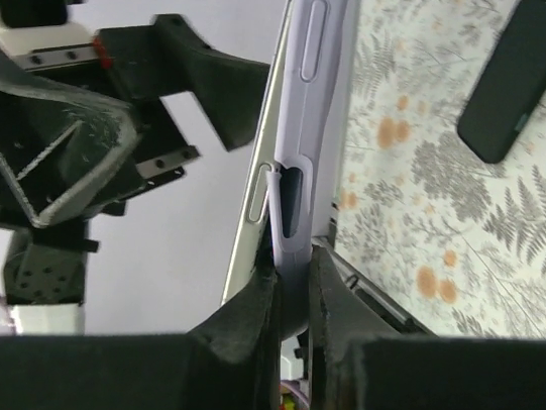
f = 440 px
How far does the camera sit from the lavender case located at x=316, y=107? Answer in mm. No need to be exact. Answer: Approximately 107 millimeters
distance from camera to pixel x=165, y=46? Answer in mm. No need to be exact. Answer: Approximately 284 millimeters
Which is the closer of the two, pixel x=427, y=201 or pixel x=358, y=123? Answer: Pixel x=427, y=201
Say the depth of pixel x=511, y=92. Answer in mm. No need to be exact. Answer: Approximately 395 millimeters
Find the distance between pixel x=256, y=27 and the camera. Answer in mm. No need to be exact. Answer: Approximately 745 millimeters
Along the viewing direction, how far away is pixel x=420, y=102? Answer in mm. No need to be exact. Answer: Approximately 543 millimeters
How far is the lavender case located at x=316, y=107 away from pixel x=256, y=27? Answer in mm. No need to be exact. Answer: Approximately 696 millimeters
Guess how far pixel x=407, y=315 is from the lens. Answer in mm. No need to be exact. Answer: Approximately 578 millimeters
